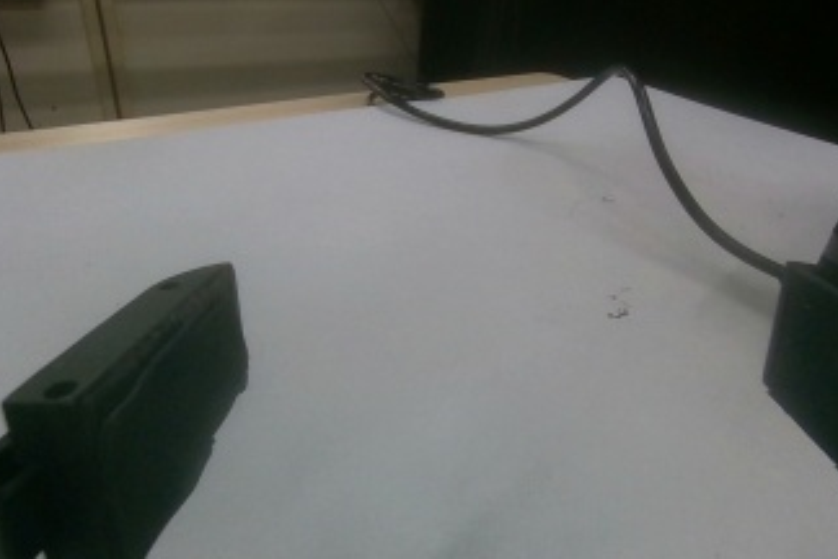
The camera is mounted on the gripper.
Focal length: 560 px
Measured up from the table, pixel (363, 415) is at 0.000 m.
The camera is 0.151 m above the table.
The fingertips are 0.088 m off the table.
